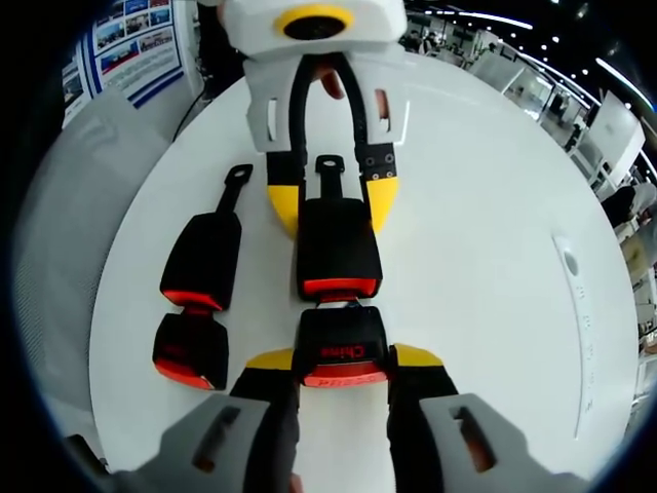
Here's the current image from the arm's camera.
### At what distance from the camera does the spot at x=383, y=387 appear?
Approximately 11.8 cm.

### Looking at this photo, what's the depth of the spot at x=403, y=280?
Approximately 15.5 cm.

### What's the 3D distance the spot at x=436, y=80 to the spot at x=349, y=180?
Approximately 66.4 cm.

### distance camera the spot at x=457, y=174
Maybe 22.5 cm.

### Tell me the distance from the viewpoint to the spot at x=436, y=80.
It's 49.8 cm away.

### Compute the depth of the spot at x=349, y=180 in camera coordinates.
It's 20.4 cm away.

